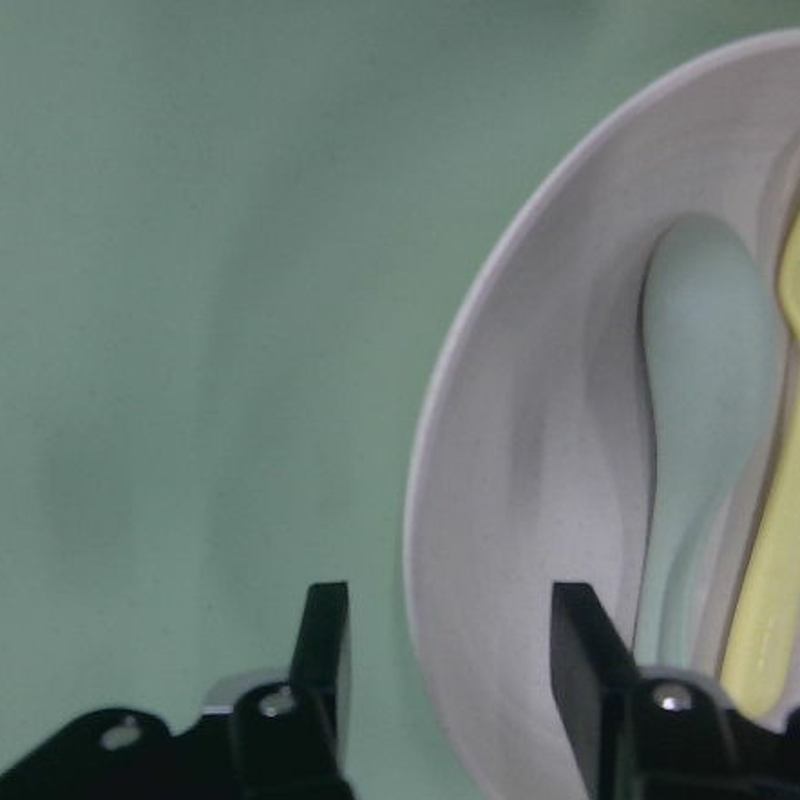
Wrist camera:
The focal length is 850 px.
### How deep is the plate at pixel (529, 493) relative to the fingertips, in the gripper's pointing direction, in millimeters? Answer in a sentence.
In the pointing direction, the distance still to close between the jaws and the plate at pixel (529, 493) is 37 mm.

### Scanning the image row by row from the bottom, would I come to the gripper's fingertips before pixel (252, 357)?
Yes.

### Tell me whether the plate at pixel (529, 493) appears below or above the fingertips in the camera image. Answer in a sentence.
The plate at pixel (529, 493) appears above the fingertips in the camera image.

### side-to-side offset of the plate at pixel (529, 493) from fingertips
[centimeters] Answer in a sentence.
The off-center distance of the plate at pixel (529, 493) from the gripper centerline is 1.9 cm to the right.

